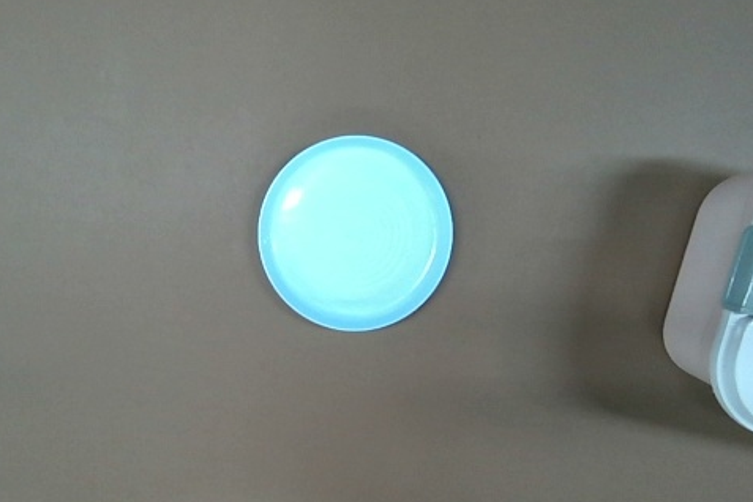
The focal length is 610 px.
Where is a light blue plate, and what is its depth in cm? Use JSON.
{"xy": [357, 223], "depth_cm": 59.4}
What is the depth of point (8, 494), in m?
0.657
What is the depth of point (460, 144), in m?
0.589
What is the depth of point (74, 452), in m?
0.647
